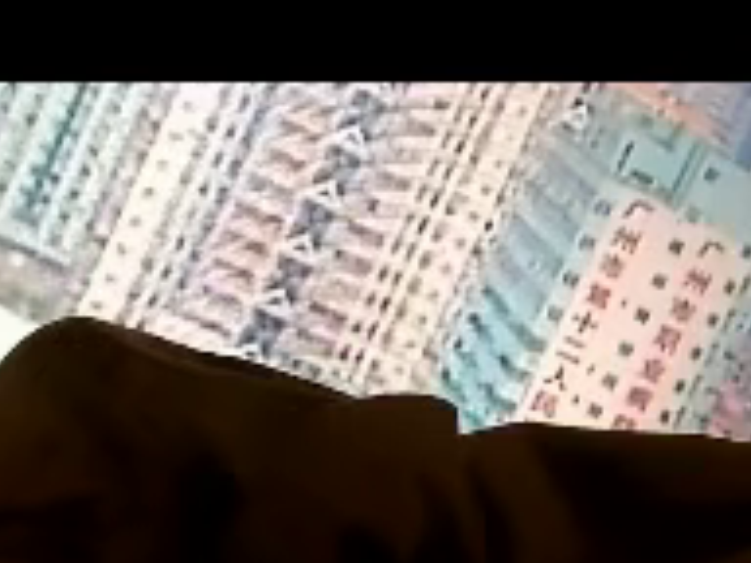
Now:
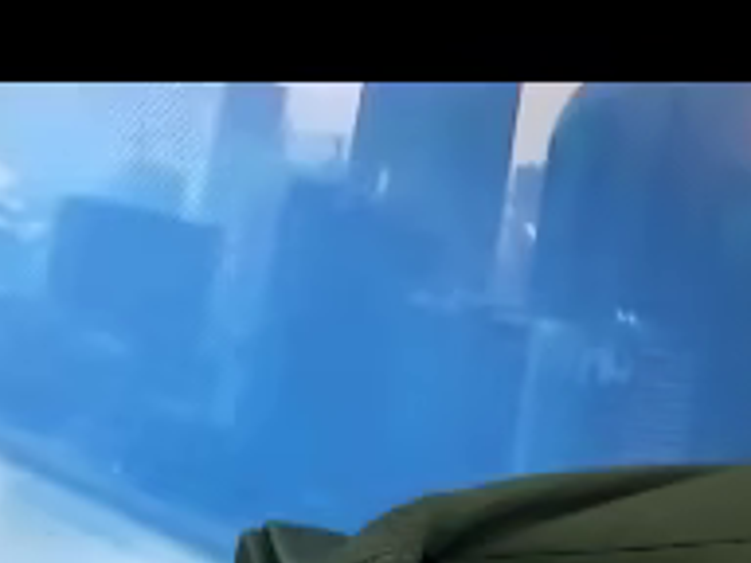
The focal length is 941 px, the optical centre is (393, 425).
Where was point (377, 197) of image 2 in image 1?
out of view
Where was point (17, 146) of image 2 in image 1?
out of view
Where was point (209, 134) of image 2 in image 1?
out of view
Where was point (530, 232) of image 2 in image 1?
out of view
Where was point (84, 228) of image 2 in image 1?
out of view
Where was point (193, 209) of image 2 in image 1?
out of view
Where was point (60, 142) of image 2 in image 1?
out of view
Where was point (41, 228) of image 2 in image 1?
out of view
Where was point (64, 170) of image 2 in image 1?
out of view
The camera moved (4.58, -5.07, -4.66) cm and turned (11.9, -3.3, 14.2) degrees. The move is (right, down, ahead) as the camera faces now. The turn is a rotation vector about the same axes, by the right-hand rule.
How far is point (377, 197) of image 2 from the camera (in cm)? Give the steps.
Same point in image 1: out of view, so can't triangulate
Depth by eye ≈ 29.5 cm
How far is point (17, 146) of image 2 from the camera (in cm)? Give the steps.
Same point in image 1: out of view, so can't triangulate
Depth by eye ≈ 28.4 cm
